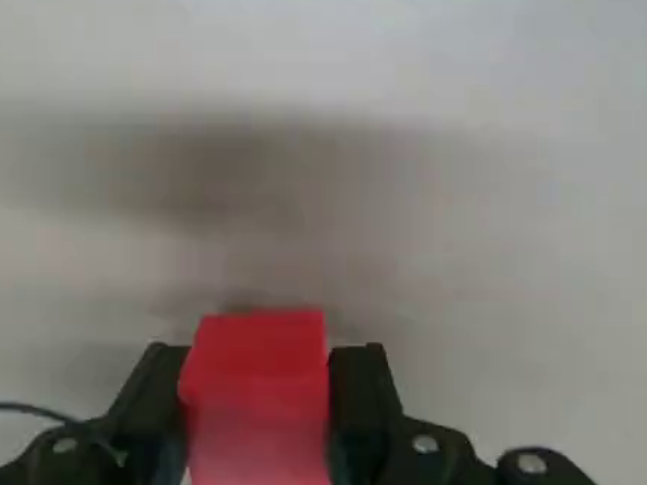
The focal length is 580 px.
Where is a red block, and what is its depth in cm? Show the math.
Position in the image: (255, 378)
Edge pixels: (187, 411), (328, 404)
Span in the image = sqrt((328 - 187)^2 + (411 - 404)^2) = 141 px
Actual span: about 2.9 cm
Distance from the camera = focal length * actual span / span in the image = 580 * 2.9 / 141 = 11.9 cm
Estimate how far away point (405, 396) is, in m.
0.19
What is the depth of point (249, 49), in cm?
16.2
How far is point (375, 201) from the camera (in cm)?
17.3
